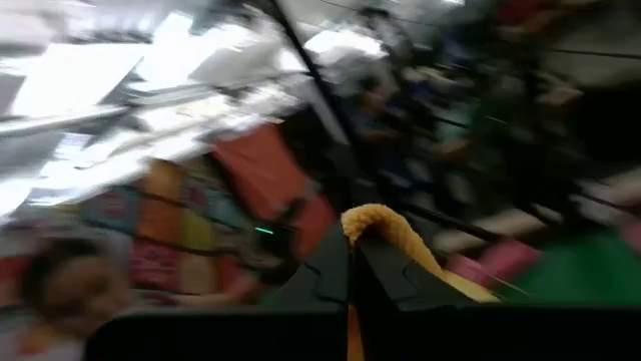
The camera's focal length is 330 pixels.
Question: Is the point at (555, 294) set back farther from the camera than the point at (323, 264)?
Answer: Yes.

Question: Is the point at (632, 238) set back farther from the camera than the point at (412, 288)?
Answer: Yes.

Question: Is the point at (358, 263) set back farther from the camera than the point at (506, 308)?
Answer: Yes.

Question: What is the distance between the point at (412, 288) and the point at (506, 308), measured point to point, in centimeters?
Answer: I get 2.7 cm.

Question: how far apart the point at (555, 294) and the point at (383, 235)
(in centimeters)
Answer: 78.3 cm or so.

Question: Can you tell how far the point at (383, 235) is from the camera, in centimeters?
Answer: Its depth is about 8.7 cm.

